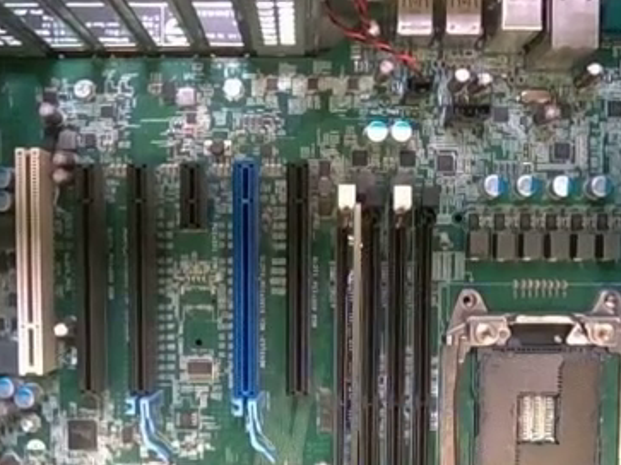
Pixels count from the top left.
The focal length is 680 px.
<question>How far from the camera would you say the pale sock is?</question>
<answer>I can't see the pale sock here.</answer>
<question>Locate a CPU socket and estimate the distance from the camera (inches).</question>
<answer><544, 416>, 10.3 inches</answer>
